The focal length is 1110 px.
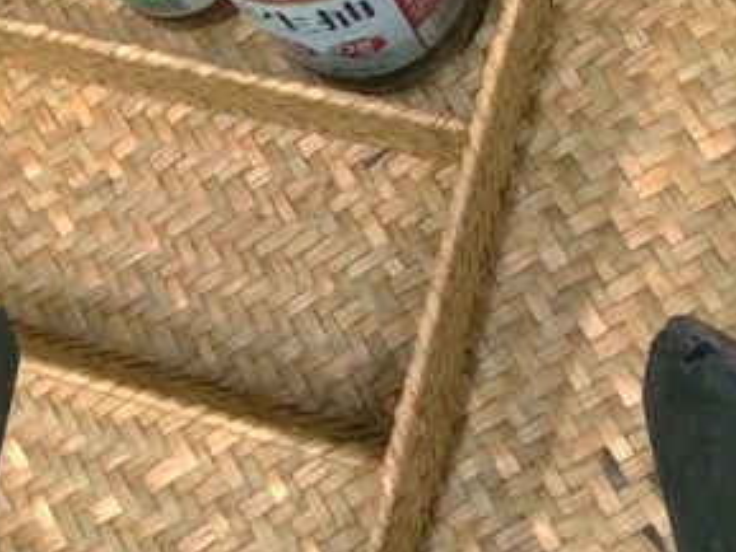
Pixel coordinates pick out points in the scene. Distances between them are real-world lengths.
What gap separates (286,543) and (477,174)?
0.130 m

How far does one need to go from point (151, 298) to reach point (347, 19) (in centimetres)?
12.6

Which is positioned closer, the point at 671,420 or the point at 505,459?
the point at 671,420

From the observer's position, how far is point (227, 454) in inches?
13.20

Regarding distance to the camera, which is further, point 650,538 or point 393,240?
point 393,240

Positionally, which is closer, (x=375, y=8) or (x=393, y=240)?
(x=375, y=8)

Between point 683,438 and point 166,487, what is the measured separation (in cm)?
23.1

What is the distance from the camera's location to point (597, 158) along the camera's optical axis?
0.316 metres

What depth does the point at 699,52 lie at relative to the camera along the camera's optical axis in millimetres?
311

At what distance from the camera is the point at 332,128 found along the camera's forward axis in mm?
316

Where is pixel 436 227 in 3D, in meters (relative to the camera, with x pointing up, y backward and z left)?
(0.015, -0.326, -0.020)

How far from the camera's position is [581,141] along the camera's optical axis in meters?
0.317

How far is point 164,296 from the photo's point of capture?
0.344m

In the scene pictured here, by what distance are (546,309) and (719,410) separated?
0.636 feet

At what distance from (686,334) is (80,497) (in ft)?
0.828

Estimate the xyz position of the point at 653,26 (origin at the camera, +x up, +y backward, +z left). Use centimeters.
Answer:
(7.2, -31.5, -8.2)

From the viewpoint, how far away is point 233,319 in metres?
0.338

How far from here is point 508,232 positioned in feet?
1.048

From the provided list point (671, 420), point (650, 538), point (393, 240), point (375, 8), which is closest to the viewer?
point (671, 420)

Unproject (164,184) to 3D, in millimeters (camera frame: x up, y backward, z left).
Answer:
(29, -347, 65)

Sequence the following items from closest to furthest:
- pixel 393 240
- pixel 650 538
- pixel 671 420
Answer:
pixel 671 420
pixel 650 538
pixel 393 240

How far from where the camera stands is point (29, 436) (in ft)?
1.151

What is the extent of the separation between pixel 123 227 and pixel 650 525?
18.1 centimetres
